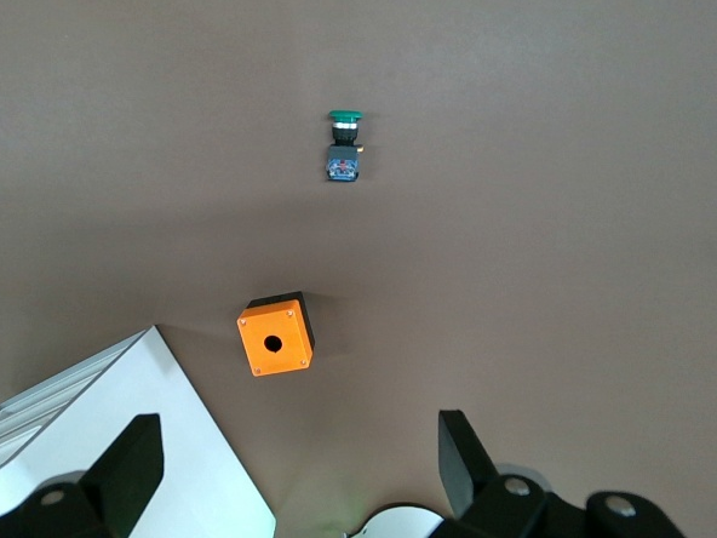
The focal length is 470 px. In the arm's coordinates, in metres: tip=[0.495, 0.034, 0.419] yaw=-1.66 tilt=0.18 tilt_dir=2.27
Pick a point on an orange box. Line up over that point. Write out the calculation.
Orange box: pixel (274, 326)
Going straight down, the gripper lands at: (363, 214)
Error right in the picture: about -0.102 m
Error up in the picture: about -0.123 m
Picture right, in the arm's axes = (cos(yaw), sin(yaw)) = (cos(-1.66), sin(-1.66)) = (-0.089, -0.996)
Picture up, in the arm's axes = (-sin(yaw), cos(yaw)) = (0.996, -0.089)
Move = error right * picture right + error up * picture up = -0.102 * (-0.089, -0.996) + (-0.123) * (0.996, -0.089) = (-0.113, 0.113) m
Target = tip + move = (0.495, 0.034) + (-0.113, 0.113) = (0.382, 0.147) m
Distance to move = sqrt((-0.113)^2 + 0.113^2) = 0.160 m
Lined up already (within 0.02 m)? 0.160 >= 0.02, so no
